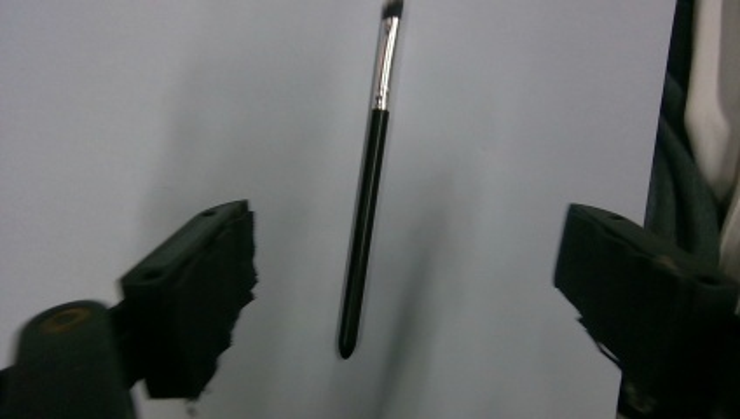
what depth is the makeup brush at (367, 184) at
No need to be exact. 16 centimeters.
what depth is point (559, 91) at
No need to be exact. 17 centimeters.
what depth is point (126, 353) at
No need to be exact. 6 centimeters.
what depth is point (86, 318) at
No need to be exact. 6 centimeters.
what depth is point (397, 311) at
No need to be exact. 16 centimeters.
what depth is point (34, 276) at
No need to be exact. 16 centimeters.
